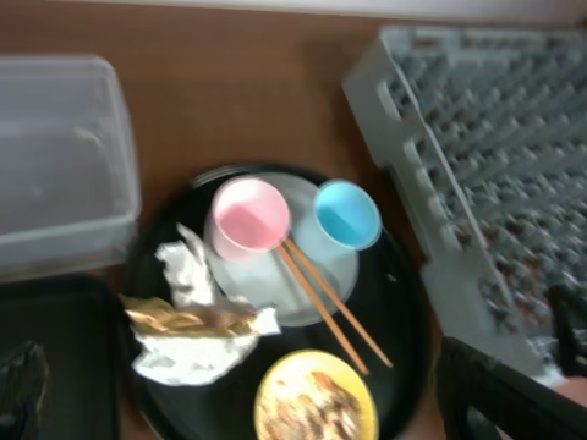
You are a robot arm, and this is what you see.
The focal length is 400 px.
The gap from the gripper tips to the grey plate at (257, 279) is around thirty-seven centimetres.
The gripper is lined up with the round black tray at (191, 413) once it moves five centimetres left and twenty-seven centimetres down.
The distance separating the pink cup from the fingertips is thirty-three centimetres.
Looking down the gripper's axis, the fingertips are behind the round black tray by twenty centimetres.
